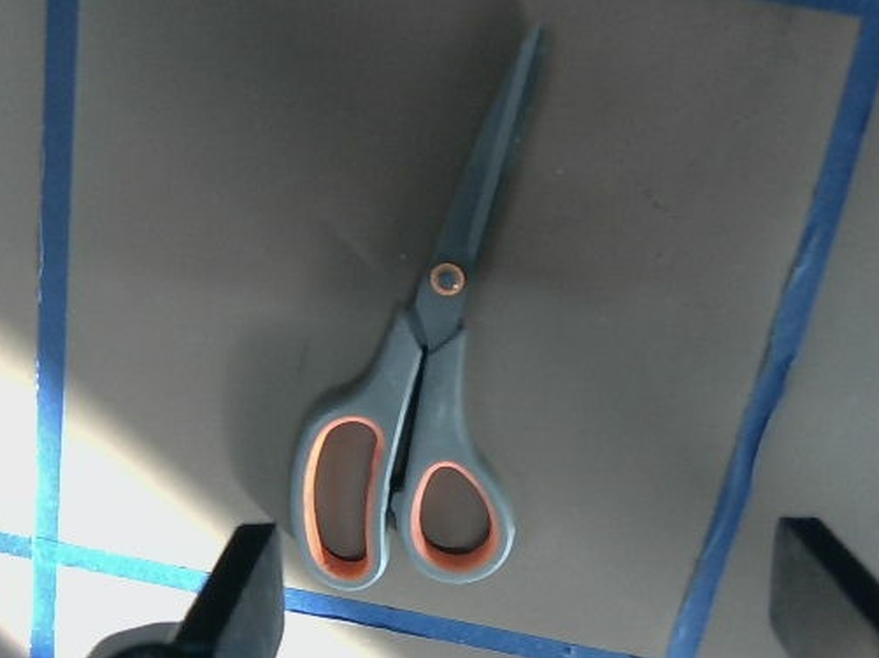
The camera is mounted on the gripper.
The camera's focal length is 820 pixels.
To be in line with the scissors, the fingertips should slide 4 centimetres to the left.
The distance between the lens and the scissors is 27 centimetres.
